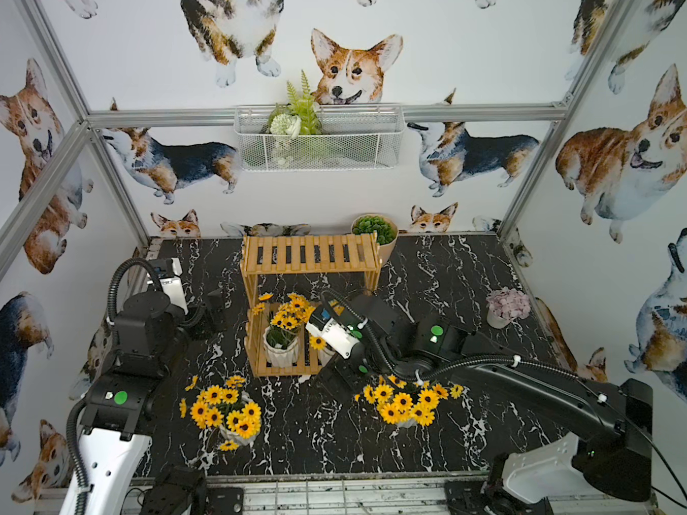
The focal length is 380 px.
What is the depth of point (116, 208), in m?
1.119
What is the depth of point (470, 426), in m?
0.858
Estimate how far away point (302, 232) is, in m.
1.269
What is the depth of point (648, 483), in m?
0.412
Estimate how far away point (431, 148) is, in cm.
105.2
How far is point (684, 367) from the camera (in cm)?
69.9
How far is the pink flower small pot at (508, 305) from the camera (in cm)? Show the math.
Opposite edges: (508, 286), (508, 324)
Actual size ~ 9.8 cm
Size in the image = 324 - 286 = 38 px
Distance = focal length * actual size / size in the image = 380 * 9.8 / 38 = 98.0 cm
